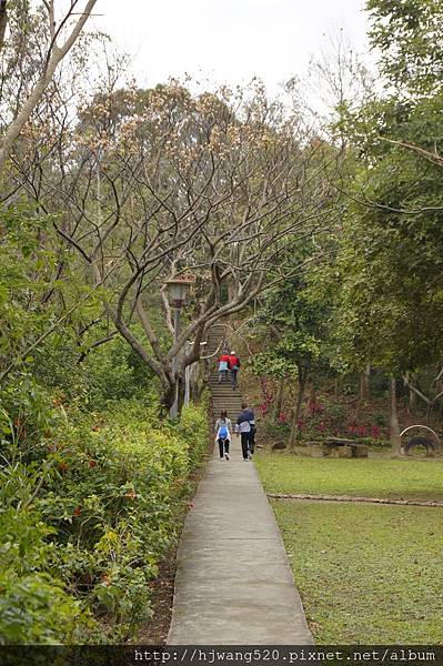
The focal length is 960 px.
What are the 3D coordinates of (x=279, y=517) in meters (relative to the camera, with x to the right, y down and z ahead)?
(0.84, 2.68, 13.91)

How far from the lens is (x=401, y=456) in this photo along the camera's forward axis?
29906 mm

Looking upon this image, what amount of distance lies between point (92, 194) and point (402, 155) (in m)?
6.32

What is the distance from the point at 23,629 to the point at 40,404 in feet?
9.50

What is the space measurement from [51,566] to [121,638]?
0.66 metres

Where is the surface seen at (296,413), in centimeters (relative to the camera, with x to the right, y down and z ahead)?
(247, 263, 3133)

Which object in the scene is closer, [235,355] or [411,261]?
[411,261]

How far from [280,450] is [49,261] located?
25984 millimetres

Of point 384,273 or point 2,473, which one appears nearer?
point 2,473

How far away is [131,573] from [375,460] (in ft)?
79.0

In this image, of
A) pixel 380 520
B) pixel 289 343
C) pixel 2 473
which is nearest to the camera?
pixel 2 473

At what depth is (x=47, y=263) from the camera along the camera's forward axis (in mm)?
6742

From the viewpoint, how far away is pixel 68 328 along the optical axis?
7668 mm

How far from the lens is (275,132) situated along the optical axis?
58.7 ft

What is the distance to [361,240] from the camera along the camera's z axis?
1634 cm

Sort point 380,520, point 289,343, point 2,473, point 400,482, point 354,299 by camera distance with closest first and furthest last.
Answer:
point 2,473
point 380,520
point 354,299
point 400,482
point 289,343

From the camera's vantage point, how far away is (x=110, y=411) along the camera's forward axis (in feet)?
53.6

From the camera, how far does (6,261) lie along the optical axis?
7.43 metres

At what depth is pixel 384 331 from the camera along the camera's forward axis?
17.7 metres

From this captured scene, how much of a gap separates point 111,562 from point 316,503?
11.1 meters

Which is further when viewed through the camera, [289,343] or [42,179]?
[289,343]

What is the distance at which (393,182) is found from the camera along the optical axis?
14930mm

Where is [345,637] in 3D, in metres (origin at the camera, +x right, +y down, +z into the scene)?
(0.87, 2.12, 6.69)
